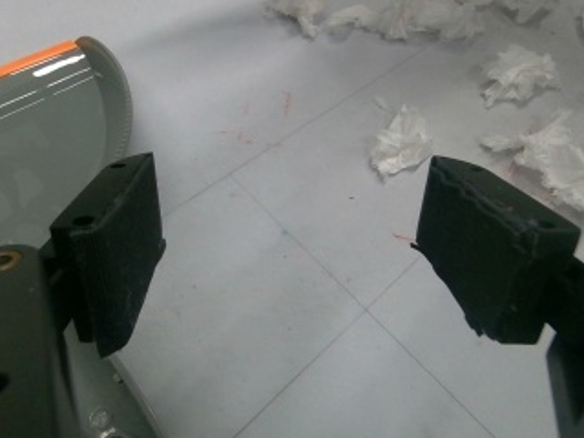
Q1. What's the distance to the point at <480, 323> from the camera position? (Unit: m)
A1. 0.089 m

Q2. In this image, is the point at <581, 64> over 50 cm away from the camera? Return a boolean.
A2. False

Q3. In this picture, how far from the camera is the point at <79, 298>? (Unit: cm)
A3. 7.7 cm

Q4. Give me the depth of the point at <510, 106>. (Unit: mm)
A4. 246 mm

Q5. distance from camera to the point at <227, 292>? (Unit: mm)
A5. 168 mm

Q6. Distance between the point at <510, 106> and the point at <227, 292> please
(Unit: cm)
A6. 20.2 cm

